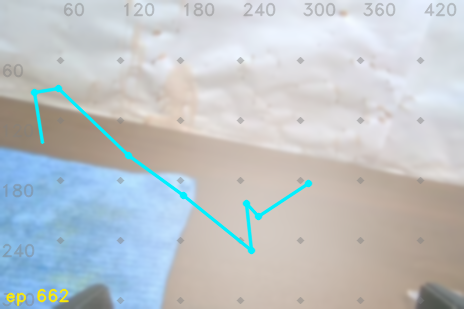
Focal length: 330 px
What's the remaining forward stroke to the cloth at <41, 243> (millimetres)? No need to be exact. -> About 169 millimeters.
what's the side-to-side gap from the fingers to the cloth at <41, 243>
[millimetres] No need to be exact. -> Left: 217 millimeters.
